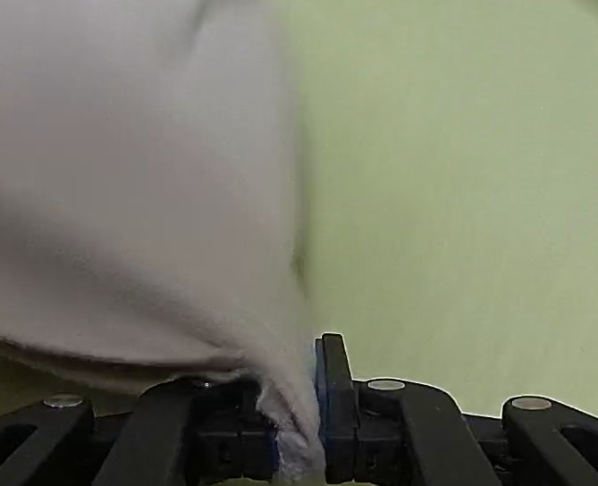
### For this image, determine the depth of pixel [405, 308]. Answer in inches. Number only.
7.7

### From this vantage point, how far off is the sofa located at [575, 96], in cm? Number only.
30.8

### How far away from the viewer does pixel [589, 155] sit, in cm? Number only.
27.8

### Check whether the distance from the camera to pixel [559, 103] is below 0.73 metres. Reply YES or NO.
YES.

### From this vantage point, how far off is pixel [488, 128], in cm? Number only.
26.8

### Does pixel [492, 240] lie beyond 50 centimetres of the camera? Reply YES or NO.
NO.

